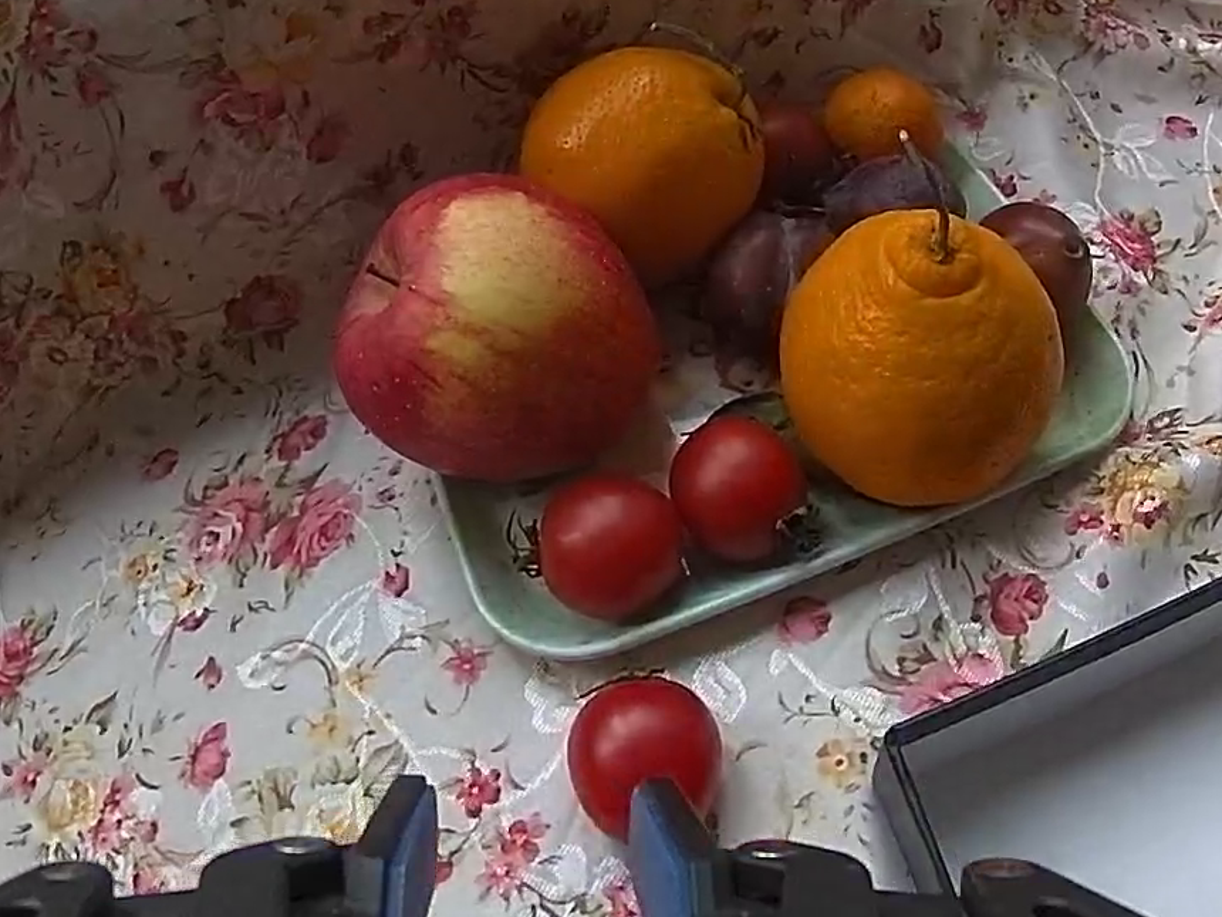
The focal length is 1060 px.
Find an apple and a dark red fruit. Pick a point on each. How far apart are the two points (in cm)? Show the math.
Apple: at (493, 343), depth ~ 22.5 cm
Dark red fruit: at (644, 728), depth ~ 22.0 cm
Difference across the image ~ 8.8 cm
Depth difference = 22.5 - 22.0 = 0.5 cm
Total distance = sqrt(difference across the image**2 + depth difference**2) = sqrt(8.8**2 + 0.5**2) = 8.8 cm
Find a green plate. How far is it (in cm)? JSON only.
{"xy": [493, 523], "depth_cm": 27.6}
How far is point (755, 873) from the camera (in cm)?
9.4
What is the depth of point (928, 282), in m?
0.207
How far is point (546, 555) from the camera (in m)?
0.247
